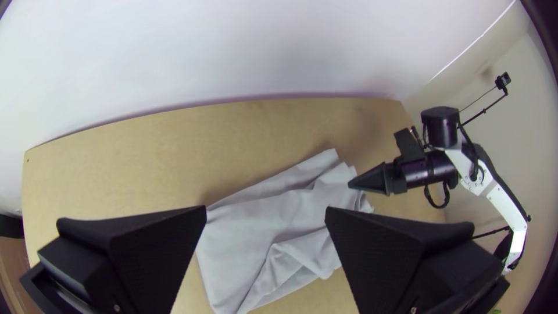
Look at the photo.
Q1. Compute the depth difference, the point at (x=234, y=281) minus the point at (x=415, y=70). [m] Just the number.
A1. -0.251

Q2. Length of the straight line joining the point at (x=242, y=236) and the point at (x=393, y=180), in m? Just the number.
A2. 0.265

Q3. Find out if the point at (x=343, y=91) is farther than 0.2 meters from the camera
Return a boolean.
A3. true

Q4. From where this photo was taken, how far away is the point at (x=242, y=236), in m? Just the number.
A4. 0.310

